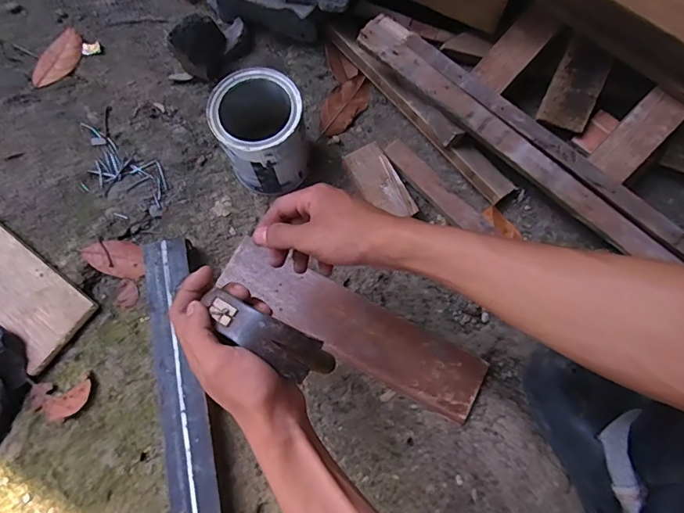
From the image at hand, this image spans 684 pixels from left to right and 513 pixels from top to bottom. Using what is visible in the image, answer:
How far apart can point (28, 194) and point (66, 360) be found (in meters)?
0.25

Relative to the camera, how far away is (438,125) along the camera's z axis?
2.022ft

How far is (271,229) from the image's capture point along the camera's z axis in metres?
0.40

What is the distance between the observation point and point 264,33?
27.59 inches

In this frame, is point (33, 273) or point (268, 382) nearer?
point (268, 382)

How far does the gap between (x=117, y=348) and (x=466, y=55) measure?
628mm

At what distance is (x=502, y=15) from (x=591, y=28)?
4.66 inches

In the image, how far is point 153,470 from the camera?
22.01 inches

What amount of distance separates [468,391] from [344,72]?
47.5 centimetres

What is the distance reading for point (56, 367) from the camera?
0.60 m

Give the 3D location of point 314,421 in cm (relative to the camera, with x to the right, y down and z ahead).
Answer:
(-3.4, 20.3, 57.0)

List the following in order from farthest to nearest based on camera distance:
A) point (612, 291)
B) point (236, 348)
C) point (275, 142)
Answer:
point (275, 142), point (236, 348), point (612, 291)

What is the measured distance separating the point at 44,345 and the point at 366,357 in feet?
1.34

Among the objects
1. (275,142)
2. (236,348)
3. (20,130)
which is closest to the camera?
(236,348)

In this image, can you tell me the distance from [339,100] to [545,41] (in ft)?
0.91

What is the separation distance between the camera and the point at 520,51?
23.76 inches

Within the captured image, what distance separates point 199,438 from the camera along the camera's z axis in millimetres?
535

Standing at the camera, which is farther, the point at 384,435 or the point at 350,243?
the point at 384,435

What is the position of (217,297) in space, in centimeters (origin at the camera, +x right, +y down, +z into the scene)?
(-9.9, 3.3, 36.8)

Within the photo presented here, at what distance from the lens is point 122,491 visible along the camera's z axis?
550 mm

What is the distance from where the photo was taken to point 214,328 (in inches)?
13.97

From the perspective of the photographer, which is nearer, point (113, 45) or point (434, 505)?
point (434, 505)

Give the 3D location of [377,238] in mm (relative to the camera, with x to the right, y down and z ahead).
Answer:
(27, -14, 359)
